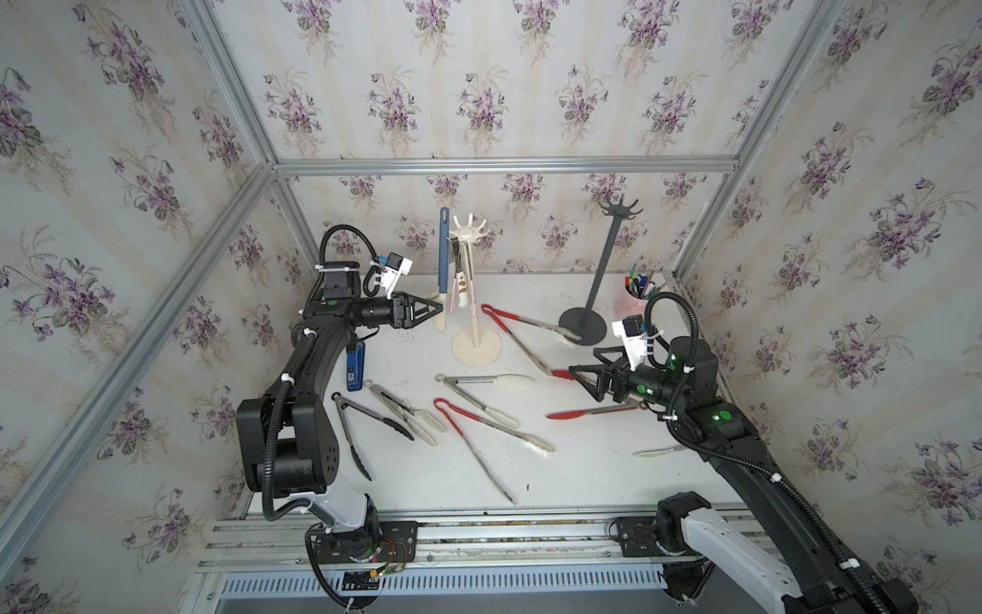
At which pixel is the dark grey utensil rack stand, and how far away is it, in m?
(583, 326), 1.085 m
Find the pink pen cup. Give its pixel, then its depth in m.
(637, 285), 1.046 m
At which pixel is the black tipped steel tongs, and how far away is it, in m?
(343, 400), 0.927 m
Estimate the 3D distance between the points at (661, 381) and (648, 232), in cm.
69.1
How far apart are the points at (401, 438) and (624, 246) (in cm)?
88.6
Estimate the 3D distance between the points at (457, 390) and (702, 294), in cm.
83.3
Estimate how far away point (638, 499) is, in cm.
80.4
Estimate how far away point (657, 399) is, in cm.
63.2
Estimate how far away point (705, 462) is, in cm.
54.3
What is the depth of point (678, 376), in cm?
58.0
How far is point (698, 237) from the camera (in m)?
1.150
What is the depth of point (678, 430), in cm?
57.1
